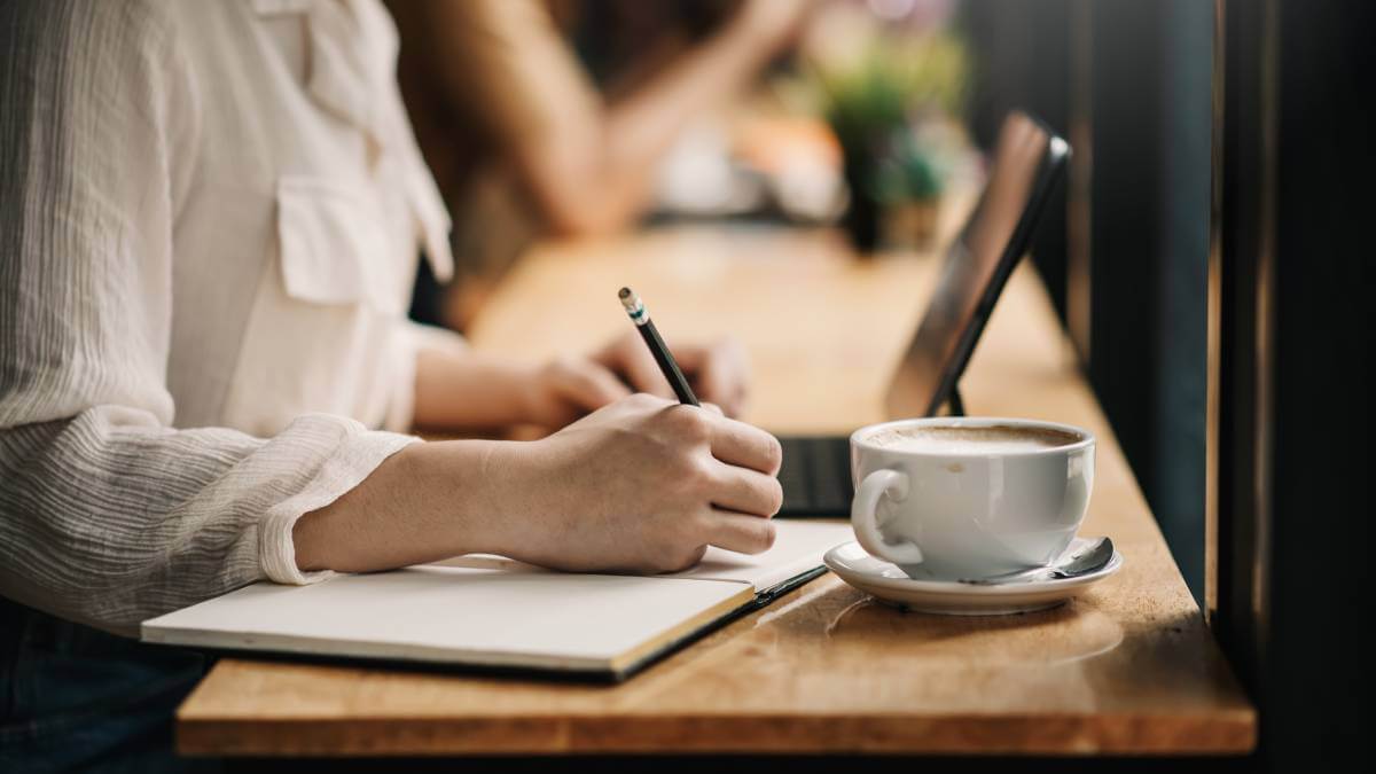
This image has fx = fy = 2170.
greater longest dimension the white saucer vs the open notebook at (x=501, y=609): The open notebook.
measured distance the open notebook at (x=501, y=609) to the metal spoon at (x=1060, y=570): 27cm.
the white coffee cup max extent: 11cm.
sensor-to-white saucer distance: 101cm.
